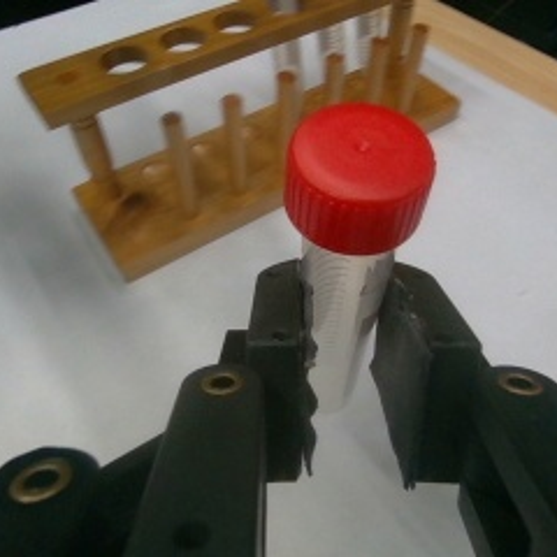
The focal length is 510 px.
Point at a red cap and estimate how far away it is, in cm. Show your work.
Location: (358, 161)
Edges: (359, 105), (359, 254)
Apparent span = 254 - 105 = 149 px
Real span ≈ 1.7 cm
Distance = focal length × real span / apparent span = 510 × 1.7 / 149 = 5.8 cm
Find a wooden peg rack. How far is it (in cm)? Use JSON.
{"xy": [163, 203], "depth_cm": 27.1}
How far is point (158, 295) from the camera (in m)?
0.253
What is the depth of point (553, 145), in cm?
32.4
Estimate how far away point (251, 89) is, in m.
0.363
